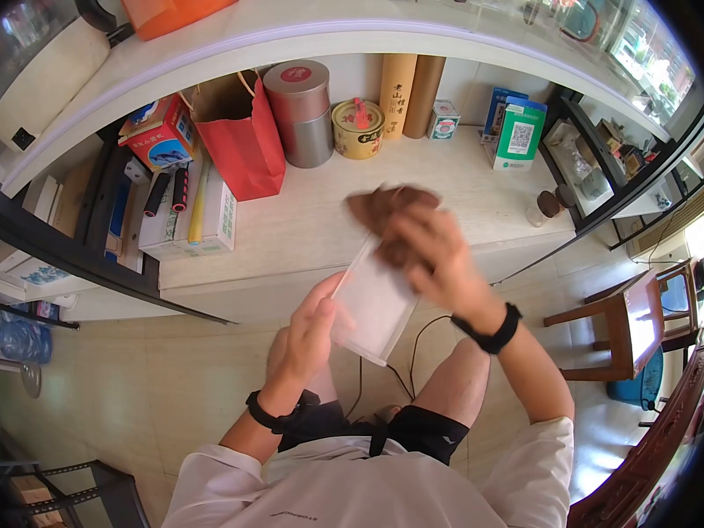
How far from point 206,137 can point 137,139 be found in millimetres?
163

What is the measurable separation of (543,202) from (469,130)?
24.2cm

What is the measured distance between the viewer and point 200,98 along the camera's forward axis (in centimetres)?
31.5

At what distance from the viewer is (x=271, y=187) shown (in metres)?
0.46

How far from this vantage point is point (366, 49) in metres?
0.12

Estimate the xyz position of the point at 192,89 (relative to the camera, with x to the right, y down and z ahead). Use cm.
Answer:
(-23.3, -26.6, 29.1)

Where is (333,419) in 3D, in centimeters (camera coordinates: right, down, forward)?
(-3.4, 33.3, 50.8)

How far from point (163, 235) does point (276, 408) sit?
1.060 feet

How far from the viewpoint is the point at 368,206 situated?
0.31 metres

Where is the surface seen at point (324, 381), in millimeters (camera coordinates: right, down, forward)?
(-60, 270, 579)

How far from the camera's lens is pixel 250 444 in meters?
0.29

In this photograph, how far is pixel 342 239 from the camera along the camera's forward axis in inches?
17.64

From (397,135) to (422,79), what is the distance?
0.496 feet

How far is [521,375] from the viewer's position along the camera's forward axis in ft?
0.88

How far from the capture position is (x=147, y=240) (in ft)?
1.18

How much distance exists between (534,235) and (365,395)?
2.182ft

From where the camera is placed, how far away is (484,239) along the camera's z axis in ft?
1.50

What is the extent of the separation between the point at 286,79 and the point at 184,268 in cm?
36.8
